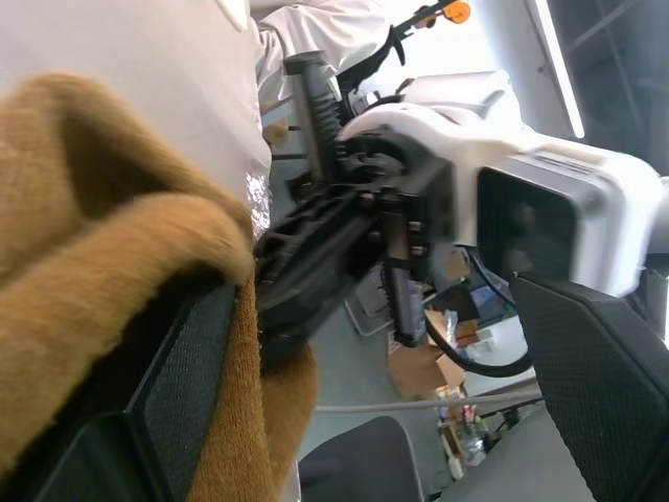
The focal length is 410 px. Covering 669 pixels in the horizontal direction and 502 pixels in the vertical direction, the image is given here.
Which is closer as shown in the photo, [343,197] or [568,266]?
[568,266]

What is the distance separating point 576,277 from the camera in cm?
10.7

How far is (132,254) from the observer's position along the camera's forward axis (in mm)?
60

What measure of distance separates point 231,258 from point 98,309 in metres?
0.03

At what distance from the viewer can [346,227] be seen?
133mm

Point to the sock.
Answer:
(94, 209)

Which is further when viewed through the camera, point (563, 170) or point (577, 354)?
point (563, 170)

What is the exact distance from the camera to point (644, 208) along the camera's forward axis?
0.334 ft

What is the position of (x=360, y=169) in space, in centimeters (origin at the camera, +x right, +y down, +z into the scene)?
(0.9, -3.1, 15.2)

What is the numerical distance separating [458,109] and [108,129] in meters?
0.13

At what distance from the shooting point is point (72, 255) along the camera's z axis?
5.7 centimetres

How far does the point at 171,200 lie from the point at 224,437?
0.05 meters

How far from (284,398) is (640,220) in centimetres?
10.5

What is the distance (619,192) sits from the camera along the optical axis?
10.1 centimetres

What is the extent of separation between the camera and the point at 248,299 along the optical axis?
86 millimetres

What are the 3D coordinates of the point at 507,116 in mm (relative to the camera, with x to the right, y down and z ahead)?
(71, -57, 169)

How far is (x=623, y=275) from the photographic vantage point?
107 millimetres

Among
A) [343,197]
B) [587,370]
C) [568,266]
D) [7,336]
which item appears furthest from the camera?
[343,197]
